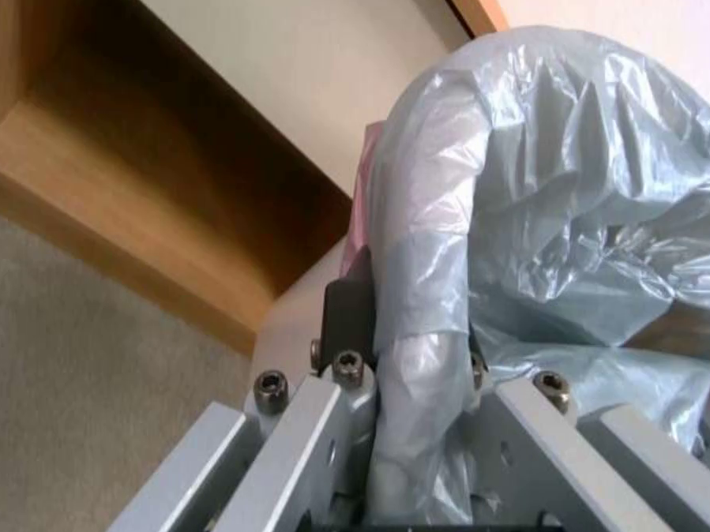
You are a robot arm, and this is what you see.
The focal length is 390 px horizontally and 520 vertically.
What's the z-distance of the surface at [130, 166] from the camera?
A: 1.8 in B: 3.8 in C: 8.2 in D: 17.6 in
D
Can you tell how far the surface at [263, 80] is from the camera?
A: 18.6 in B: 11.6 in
B
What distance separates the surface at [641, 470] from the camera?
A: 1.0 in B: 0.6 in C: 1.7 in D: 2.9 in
D
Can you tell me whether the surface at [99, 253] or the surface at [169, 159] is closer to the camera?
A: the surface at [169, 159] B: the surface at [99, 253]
B
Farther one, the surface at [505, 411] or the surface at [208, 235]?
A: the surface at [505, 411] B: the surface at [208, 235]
B
